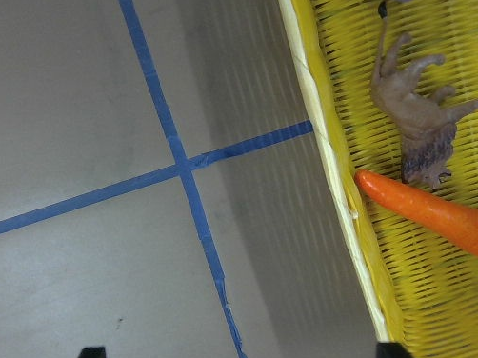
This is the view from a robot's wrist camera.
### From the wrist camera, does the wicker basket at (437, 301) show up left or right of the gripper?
right

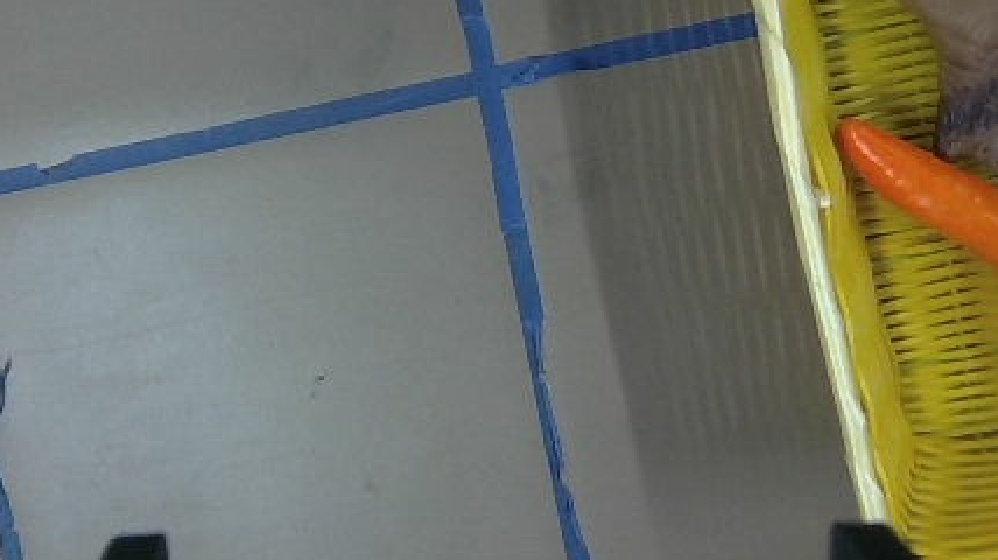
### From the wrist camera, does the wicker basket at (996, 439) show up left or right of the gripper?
right

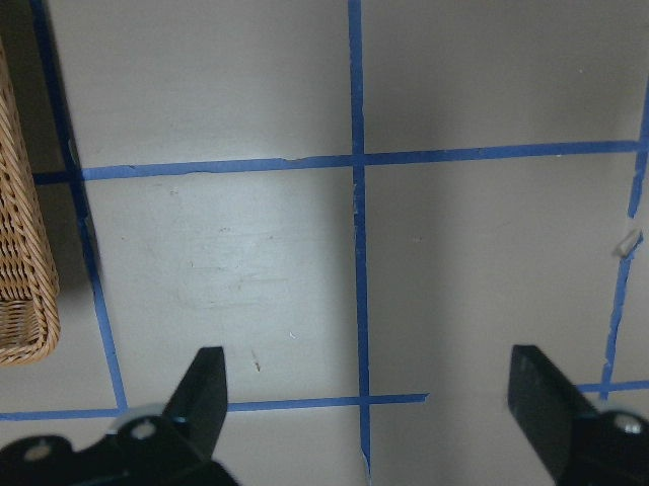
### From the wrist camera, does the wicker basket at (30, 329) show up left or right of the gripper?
left

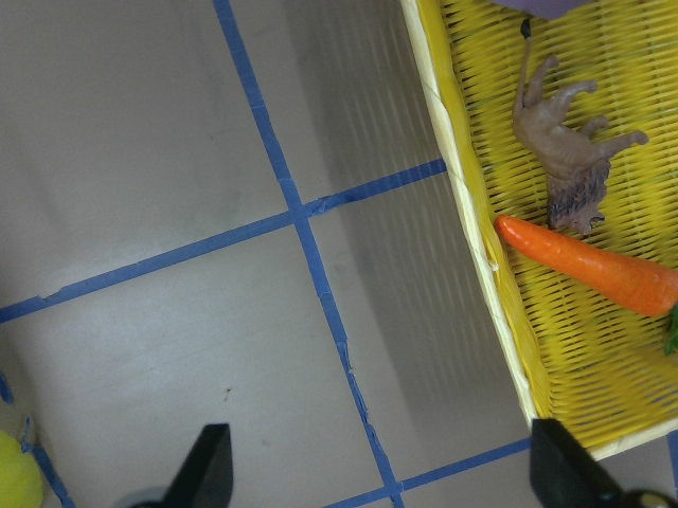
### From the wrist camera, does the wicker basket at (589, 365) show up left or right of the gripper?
right

